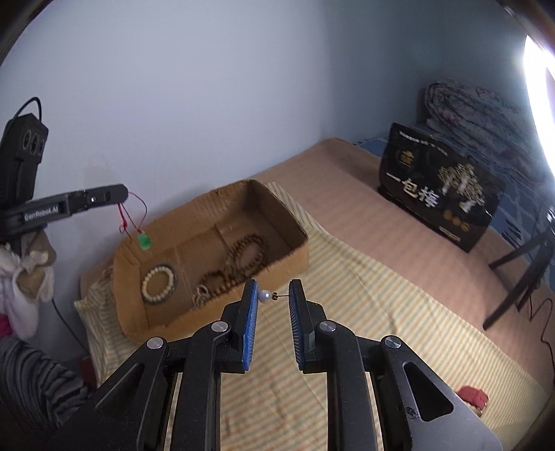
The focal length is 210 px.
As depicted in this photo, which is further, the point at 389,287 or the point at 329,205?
the point at 329,205

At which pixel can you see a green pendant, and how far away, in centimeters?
(144, 240), 30.3 centimeters

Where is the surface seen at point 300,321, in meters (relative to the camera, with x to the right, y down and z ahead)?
(0.011, 0.037, 0.082)

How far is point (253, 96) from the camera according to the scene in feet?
1.22

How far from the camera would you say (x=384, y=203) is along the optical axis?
369 millimetres

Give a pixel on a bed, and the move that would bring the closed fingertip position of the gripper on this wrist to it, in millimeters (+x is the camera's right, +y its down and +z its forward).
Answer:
(364,207), offset (167, -78, 235)

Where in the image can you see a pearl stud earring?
(265, 296)

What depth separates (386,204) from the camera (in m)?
0.37

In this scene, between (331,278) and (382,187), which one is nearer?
(331,278)

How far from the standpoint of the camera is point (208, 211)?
0.34 metres

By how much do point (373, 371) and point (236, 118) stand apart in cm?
43.8

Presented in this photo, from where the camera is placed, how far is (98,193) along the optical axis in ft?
0.44

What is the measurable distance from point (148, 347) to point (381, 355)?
3.37 inches

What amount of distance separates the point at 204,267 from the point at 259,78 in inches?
14.66

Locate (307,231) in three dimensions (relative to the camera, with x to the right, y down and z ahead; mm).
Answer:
(54, 2, 332)

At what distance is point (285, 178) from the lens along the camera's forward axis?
0.45 metres

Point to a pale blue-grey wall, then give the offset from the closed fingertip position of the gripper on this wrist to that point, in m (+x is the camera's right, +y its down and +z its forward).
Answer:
[173, 86], offset (-0.173, -0.284, 0.147)

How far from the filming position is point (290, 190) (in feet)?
1.36

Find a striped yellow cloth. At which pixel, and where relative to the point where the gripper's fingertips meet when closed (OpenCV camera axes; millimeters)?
[347,295], offset (94, 46, 124)

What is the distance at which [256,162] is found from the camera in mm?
469

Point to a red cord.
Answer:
(133, 211)

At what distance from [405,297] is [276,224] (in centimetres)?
21.5

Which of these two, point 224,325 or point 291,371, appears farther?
point 291,371
